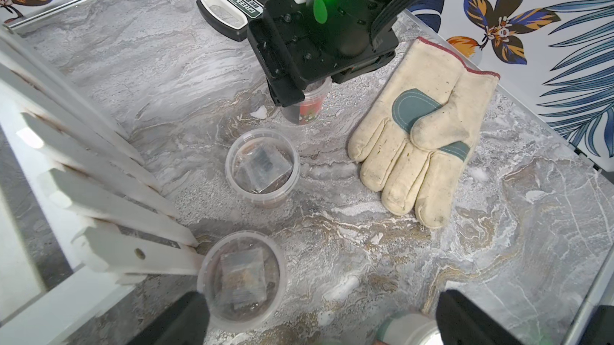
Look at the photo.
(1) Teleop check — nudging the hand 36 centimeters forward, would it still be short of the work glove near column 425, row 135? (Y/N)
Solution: N.
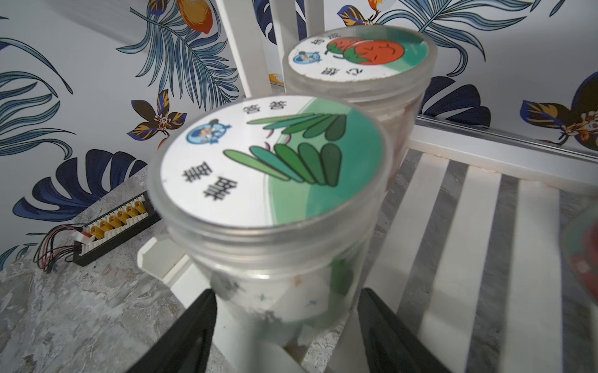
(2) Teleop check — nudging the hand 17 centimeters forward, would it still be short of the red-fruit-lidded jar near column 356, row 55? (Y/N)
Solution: N.
